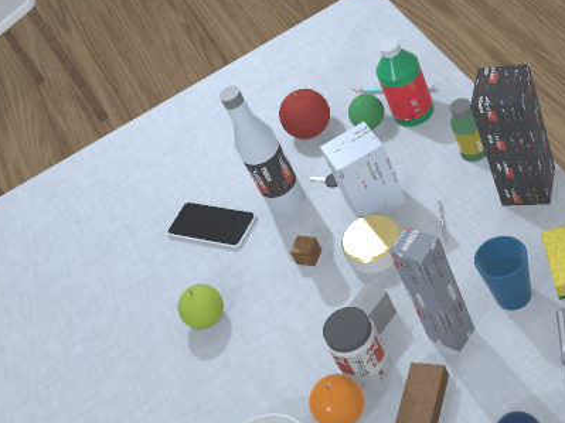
1. What's the z-distance of the ball @ (x=366, y=111) from the camera?
Its depth is about 1.59 m.
2. Find the depth of the box @ (x=421, y=406).
I'd estimate 1.25 m.
3. depth from camera for point (x=371, y=335)
1.28 m from the camera.
4. How much extra depth does point (x=367, y=7) have over point (x=346, y=362)?
The gap is 0.56 m.
5. I'd like the distance from the camera to point (x=258, y=184).
Somewhere near 1.54 m.
